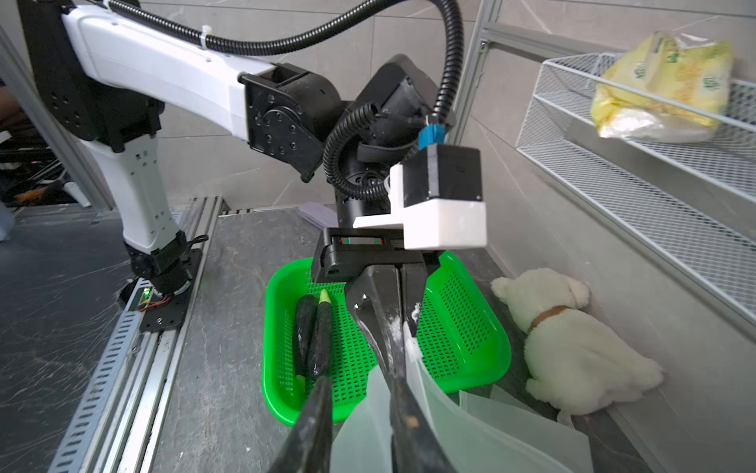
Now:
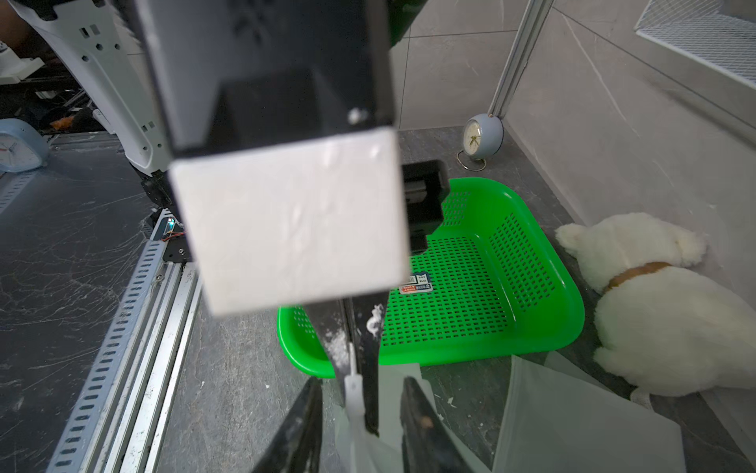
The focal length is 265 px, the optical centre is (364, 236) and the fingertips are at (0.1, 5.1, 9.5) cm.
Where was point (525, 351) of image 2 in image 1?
[470, 386]
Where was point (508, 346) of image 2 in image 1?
[459, 384]
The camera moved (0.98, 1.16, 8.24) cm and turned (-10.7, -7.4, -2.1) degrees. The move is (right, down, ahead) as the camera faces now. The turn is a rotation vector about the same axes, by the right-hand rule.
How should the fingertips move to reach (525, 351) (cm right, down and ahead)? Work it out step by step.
Match in image 1: (470, 386)
Lens distortion: small
Without the rotation = (470, 386) rotated by (10.7, 7.4, 2.1) degrees = (496, 337)
Parallax in x = 496 - 525 = -29 px
Pixels from centre = 496 - 364 = 132 px
Depth = (focal length * move right - pixels from centre * move ahead) / parallax = (265 * 0.98 - 132 * 8.24) / (-29) = (259.7 - 1087.68) / (-29) = -827.98 / (-29) = 28.6 cm
Right of the camera ≈ 17.4 cm
Down from the camera ≈ 11.6 cm
From the fingertips = (right, down, depth) - fingertips = (17.4, 11.6, 28.6) - (0.1, 5.1, 9.5) = (17.3, 6.5, 19.1) cm
Between the fingers? no
